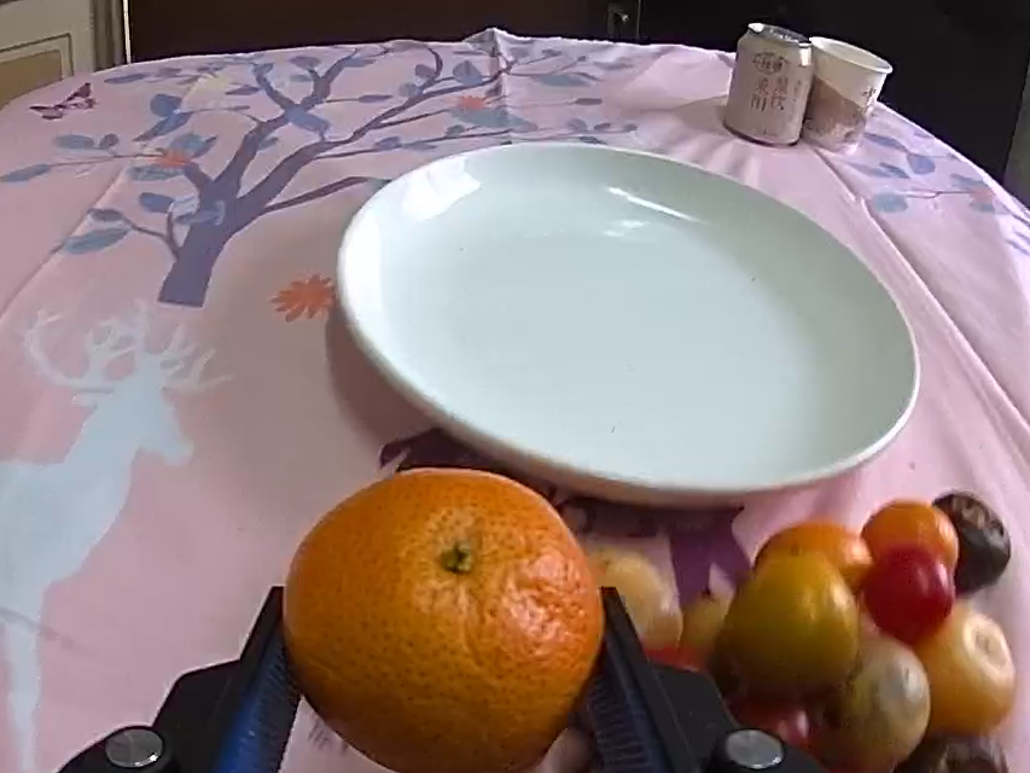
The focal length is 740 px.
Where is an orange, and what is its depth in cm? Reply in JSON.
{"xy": [441, 602], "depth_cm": 9.4}
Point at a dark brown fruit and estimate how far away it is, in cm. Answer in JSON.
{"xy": [978, 526], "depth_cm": 22.3}
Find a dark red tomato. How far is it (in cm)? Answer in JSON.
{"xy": [911, 586], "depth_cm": 18.2}
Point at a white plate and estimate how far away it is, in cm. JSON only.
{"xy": [622, 324], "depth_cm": 32.6}
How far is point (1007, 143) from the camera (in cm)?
122.3
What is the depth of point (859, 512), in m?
0.25
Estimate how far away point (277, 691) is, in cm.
9.6
